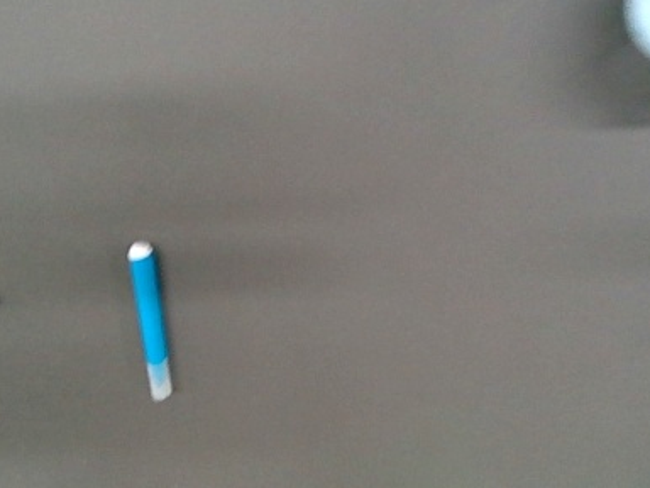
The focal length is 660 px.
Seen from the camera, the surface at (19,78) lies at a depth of 406 millimeters.
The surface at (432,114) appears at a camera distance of 400 millimeters.
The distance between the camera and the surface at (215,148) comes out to 419 millimeters.
